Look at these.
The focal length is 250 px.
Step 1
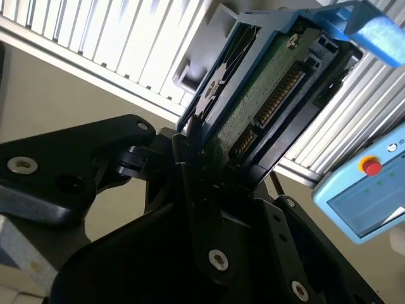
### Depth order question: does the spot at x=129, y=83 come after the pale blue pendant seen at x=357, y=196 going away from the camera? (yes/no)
No

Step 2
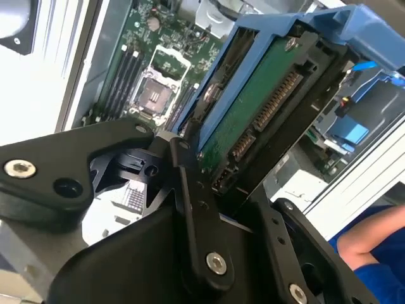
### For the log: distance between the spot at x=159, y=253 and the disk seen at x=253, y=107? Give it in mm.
67 millimeters

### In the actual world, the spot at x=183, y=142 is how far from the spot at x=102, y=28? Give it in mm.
254 millimeters

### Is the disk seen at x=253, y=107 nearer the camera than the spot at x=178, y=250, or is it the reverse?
The spot at x=178, y=250

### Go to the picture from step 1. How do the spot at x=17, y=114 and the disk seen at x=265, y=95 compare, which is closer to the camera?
The disk seen at x=265, y=95

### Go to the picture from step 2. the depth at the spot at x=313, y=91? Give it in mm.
91 millimeters

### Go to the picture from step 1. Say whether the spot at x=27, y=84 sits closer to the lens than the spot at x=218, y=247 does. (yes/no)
No

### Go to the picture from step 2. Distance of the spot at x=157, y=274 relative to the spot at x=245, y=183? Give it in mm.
57 millimeters

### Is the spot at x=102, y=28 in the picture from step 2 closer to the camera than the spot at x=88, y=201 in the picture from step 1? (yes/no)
No

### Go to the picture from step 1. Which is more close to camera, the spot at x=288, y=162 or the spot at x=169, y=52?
The spot at x=169, y=52

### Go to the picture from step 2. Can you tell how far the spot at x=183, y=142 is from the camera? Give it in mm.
120 millimeters

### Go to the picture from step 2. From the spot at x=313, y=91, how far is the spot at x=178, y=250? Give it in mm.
71 millimeters

